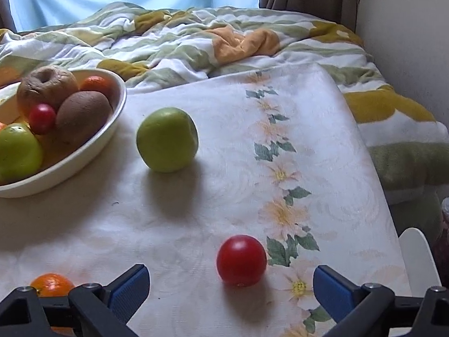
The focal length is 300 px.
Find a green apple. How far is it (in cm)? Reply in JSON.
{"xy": [166, 139], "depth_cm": 21.5}
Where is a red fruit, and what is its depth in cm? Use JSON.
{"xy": [241, 260], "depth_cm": 17.0}
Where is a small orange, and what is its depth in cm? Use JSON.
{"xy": [52, 285], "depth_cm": 15.0}
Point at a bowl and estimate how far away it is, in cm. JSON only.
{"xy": [91, 151], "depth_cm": 22.8}
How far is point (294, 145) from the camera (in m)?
0.260
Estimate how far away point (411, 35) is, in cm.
69.8
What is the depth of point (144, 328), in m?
0.164
